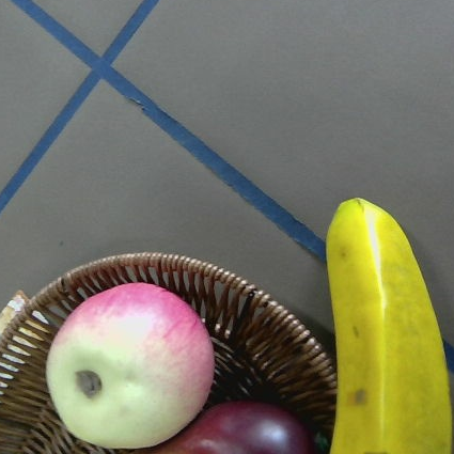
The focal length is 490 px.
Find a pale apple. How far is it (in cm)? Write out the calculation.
Location: (130, 362)
Endpoints: (55, 405), (205, 329)
Size in the image = √((205 − 55)² + (405 − 329)²) = 168 px
Real size ≈ 8.3 cm
Distance from the camera = focal length × real size ÷ size in the image = 490 × 8.3 ÷ 168 = 24.2 cm
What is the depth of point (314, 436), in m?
0.239
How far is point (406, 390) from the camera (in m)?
0.193
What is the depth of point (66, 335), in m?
0.243
